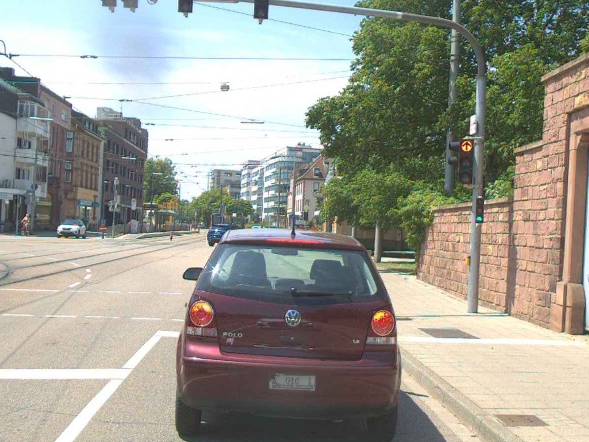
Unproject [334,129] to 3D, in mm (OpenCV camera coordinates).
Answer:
(1433, -3132, 28664)

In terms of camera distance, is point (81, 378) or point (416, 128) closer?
point (81, 378)

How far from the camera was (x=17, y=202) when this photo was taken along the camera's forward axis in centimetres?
6953

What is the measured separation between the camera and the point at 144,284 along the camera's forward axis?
19.6 meters

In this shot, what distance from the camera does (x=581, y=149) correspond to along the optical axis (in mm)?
12179

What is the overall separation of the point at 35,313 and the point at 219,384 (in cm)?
842

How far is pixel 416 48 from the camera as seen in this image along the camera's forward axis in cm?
2397

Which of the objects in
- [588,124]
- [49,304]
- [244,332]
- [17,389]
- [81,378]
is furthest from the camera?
[49,304]

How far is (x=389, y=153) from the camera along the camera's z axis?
30446 millimetres

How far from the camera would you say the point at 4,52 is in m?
19.9

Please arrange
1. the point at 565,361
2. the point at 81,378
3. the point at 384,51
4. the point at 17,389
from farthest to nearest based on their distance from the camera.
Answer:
the point at 384,51
the point at 565,361
the point at 81,378
the point at 17,389

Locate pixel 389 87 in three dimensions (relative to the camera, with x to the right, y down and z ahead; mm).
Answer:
(3133, -4163, 26337)

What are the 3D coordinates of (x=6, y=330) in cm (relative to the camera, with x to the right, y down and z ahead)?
(-391, 142, 1080)

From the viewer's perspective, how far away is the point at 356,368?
5.33 meters

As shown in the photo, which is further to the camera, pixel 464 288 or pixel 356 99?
pixel 356 99

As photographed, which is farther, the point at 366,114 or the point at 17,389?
the point at 366,114

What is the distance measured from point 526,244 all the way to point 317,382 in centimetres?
981

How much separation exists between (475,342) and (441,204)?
12.0 m

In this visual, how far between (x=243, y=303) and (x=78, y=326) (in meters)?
6.71

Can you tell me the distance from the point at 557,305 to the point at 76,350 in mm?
7348

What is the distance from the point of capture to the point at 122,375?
7848mm

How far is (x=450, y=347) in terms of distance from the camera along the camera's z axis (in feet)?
33.4

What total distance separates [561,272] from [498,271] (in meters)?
3.52
